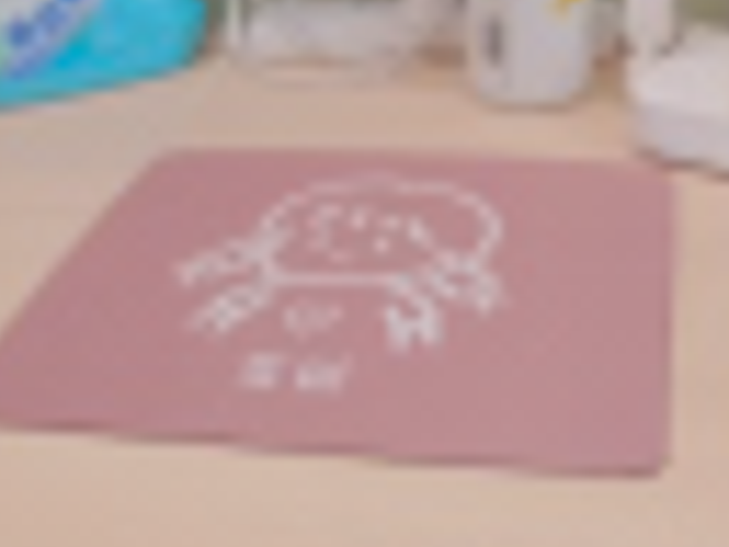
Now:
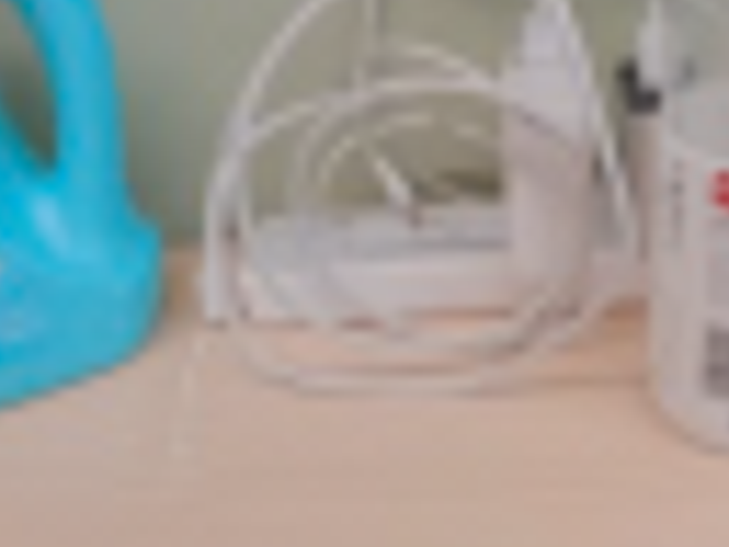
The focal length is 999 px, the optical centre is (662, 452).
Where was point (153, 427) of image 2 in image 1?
[179, 96]
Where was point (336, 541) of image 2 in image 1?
[267, 133]
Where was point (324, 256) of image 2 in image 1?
[301, 16]
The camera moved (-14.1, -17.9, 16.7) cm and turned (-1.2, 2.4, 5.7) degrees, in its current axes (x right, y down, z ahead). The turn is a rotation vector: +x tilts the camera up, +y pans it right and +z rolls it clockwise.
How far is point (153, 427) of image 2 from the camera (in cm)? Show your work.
Match in image 1: (179, 96)
Lens distortion: too large to triangulate
Estimated depth ≈ 32.3 cm
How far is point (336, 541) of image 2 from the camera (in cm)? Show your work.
Match in image 1: (267, 133)
Lens distortion: too large to triangulate
Estimated depth ≈ 28.9 cm
